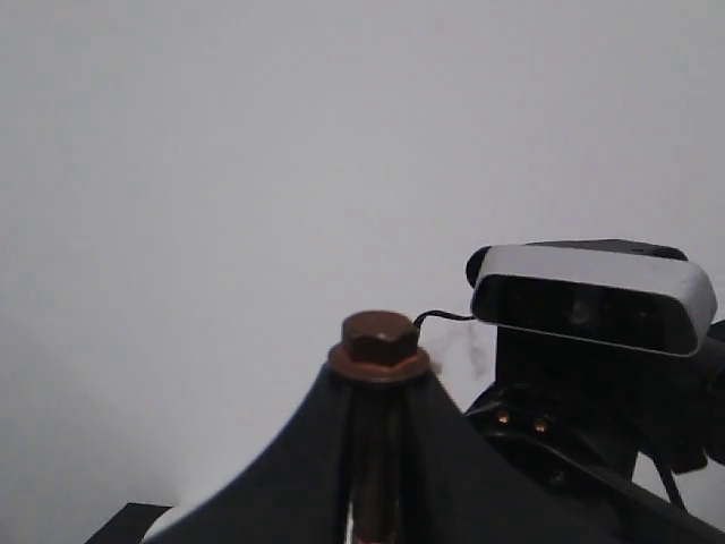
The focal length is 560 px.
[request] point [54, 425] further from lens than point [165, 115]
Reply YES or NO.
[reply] YES
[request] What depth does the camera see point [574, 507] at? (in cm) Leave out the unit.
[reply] 16.0
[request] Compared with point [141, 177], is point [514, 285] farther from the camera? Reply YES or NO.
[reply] NO
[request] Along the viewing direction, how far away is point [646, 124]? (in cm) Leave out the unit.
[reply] 49.6
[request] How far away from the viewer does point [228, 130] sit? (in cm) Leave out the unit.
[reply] 58.0
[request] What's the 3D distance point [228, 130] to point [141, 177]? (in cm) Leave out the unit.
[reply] 11.8
